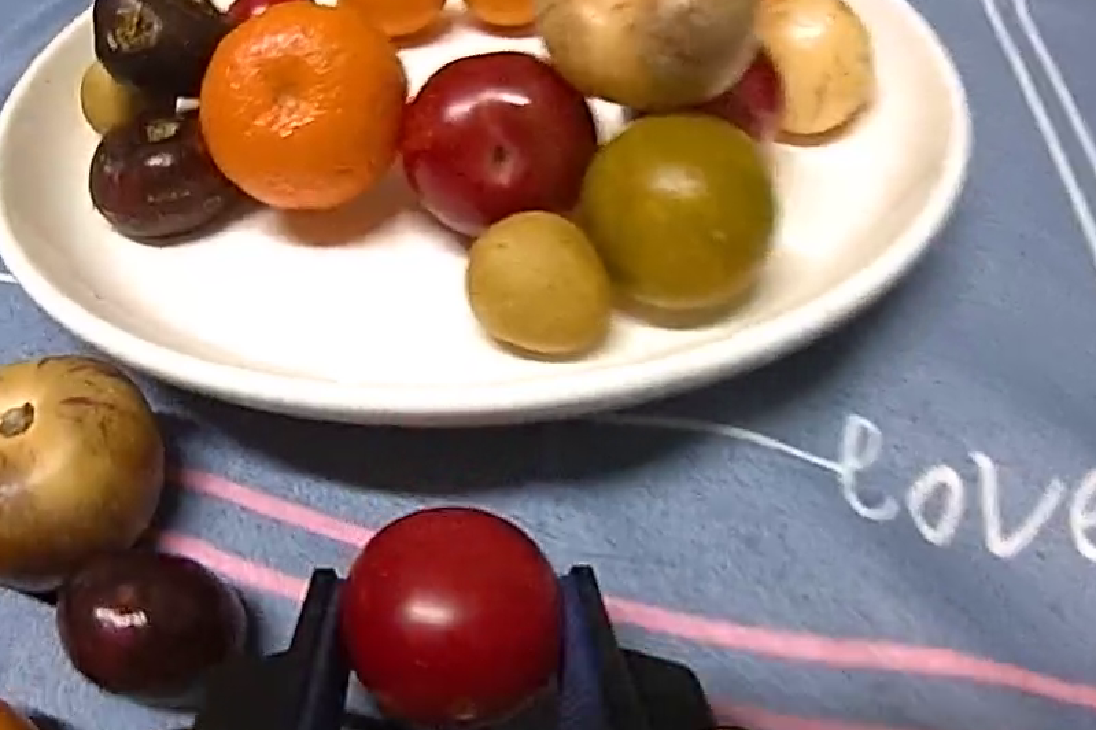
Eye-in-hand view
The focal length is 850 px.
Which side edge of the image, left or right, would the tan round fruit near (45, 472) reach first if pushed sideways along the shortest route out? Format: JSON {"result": "left"}
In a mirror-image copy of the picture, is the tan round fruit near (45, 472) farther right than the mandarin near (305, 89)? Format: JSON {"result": "yes"}
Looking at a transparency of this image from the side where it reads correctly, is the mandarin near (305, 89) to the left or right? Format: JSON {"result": "left"}
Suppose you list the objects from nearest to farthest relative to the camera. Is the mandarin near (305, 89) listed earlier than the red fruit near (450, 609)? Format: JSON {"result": "no"}
